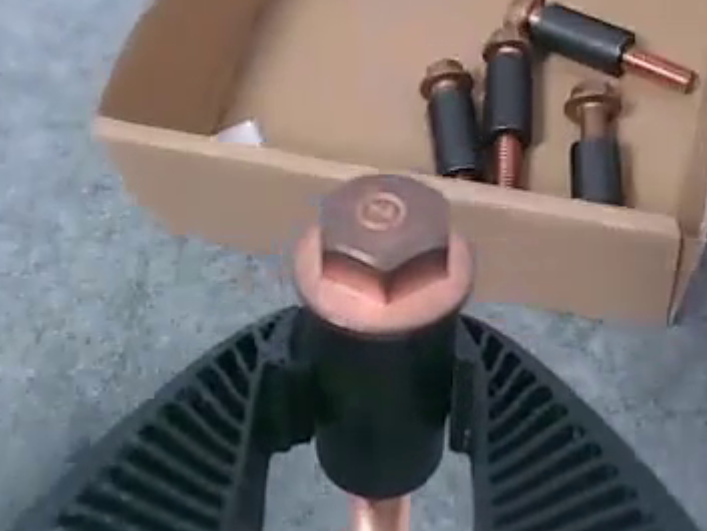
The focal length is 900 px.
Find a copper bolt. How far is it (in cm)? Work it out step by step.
Position in the image: (595, 103)
Edges: (593, 81), (593, 137)
Apparent size = 137 - 81 = 56 px
True size: about 2.1 cm
Distance = focal length * true size / apparent size = 900 * 2.1 / 56 = 33.8 cm
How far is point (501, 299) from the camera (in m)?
0.303
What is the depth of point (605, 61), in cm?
33.6
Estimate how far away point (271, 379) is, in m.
0.113
